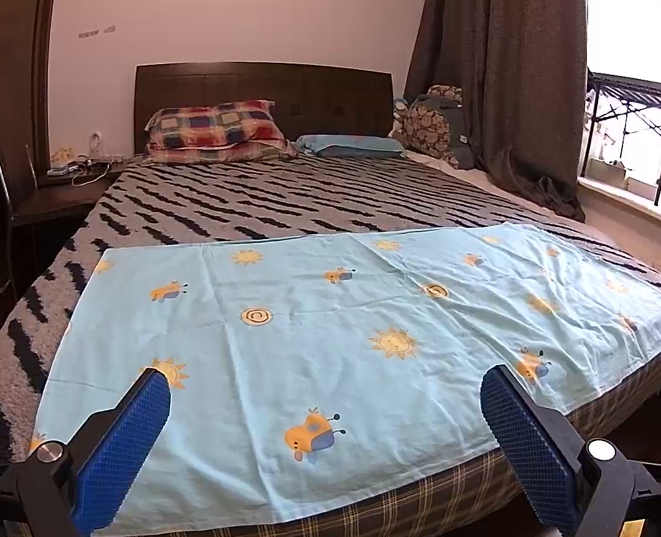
[INFO] the point at (548, 217) depth estimate (inches): 46.4
[INFO] farther object (the point at (331, 45) | the point at (60, 221)): point at (331, 45)
[INFO] depth at the point at (478, 389) (inches): 15.6
[INFO] the point at (440, 356) depth from viewpoint (inches): 17.9
